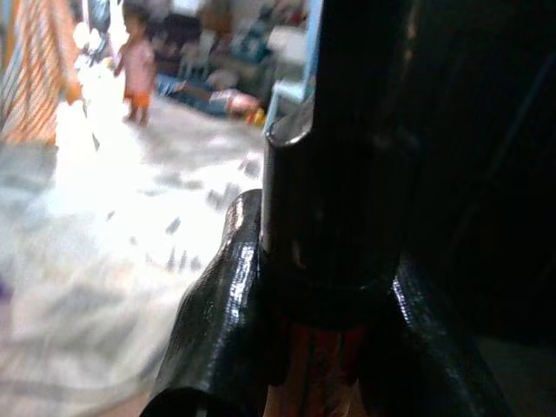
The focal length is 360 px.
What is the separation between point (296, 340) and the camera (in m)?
0.062

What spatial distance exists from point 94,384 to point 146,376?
0.128 m

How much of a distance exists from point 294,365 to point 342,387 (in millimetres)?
11

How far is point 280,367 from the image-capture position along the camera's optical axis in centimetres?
6.8

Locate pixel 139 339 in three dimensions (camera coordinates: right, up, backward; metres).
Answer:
(-0.422, -0.400, -1.063)

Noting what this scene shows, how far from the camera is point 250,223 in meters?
0.073

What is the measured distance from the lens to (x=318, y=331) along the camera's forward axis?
0.060m

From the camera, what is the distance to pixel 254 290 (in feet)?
0.201

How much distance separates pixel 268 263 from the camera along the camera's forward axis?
6.0 cm

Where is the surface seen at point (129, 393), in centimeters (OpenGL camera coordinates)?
(-39.1, -49.1, -92.2)

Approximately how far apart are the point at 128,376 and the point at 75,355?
0.166m

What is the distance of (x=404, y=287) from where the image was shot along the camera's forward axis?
0.061m

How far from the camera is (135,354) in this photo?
40.16 inches

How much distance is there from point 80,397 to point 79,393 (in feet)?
0.036

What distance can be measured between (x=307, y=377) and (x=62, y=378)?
111.4 centimetres

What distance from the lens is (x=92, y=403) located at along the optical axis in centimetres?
88.8

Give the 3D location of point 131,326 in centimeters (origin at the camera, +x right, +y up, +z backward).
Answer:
(-45.9, -37.2, -109.8)
